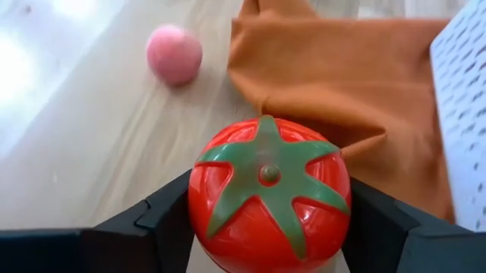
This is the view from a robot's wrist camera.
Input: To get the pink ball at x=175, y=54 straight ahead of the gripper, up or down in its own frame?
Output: up
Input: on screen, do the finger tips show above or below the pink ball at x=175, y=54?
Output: below
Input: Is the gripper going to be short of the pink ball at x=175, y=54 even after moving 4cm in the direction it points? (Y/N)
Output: Y
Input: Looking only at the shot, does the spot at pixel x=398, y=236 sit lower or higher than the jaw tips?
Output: lower
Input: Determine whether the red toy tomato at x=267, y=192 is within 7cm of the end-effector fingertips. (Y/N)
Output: Y
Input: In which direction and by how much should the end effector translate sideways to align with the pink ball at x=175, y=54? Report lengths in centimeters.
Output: left by 4.9cm
